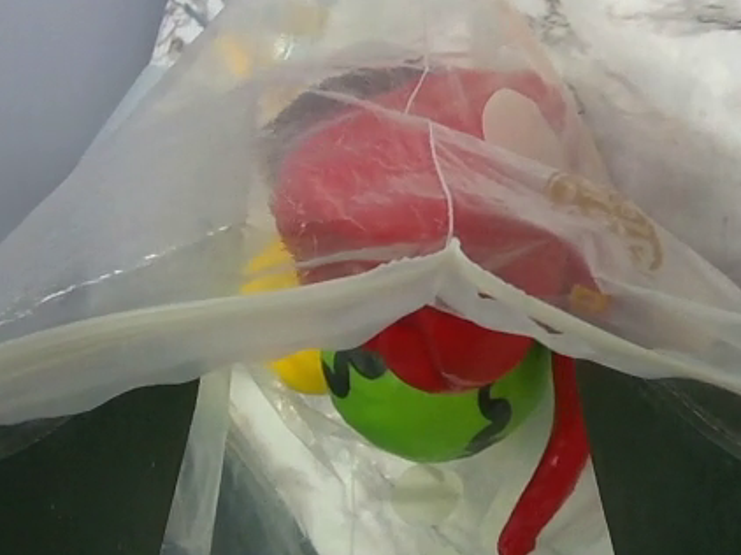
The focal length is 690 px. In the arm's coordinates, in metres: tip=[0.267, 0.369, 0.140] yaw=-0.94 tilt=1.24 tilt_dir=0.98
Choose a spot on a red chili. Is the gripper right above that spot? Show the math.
Red chili: pixel (561, 466)
Spot straight below the gripper: (487, 345)
Error right in the image ~ -0.006 m (measured parallel to the ground, though from here the point appears right of the landing spot)
Error up in the image ~ -0.032 m
Image right, in the arm's axes = (cos(yaw), sin(yaw)) = (cos(-0.94), sin(-0.94)) = (0.590, -0.808)
Image up, in the arm's axes = (-sin(yaw), cos(yaw)) = (0.808, 0.590)
Move = error right * image right + error up * image up = -0.006 * (0.590, -0.808) + (-0.032) * (0.808, 0.590) = (-0.029, -0.014) m
Target = tip + move = (0.267, 0.369) + (-0.029, -0.014) = (0.238, 0.355) m
Distance to move = sqrt((-0.029)**2 + (-0.014)**2) = 0.032 m
Lined up (within 0.02 m)? 0.032 >= 0.02, so no
